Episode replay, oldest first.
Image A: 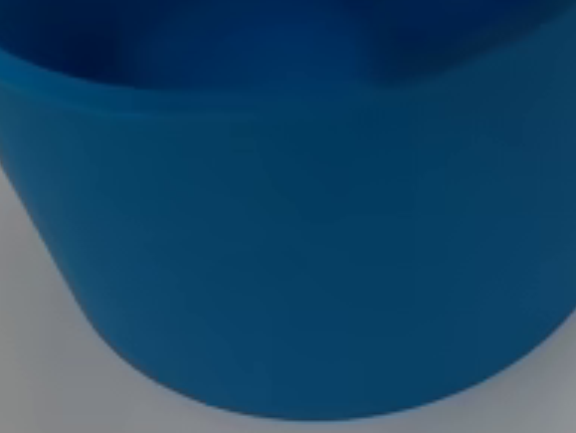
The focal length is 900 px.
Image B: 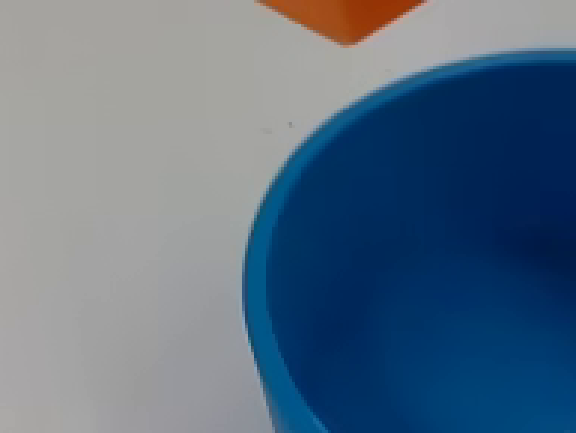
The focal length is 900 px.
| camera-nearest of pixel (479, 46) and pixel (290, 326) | pixel (290, 326) |
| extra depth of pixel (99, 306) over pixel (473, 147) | 7.1 centimetres |
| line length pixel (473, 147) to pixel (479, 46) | 17.4 centimetres |
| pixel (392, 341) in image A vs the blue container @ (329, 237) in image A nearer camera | the blue container @ (329, 237) in image A |
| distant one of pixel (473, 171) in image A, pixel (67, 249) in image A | pixel (67, 249) in image A |
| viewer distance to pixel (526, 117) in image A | 16.5 centimetres |
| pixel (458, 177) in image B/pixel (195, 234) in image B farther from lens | pixel (195, 234) in image B |
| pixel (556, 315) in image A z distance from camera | 22.5 centimetres |
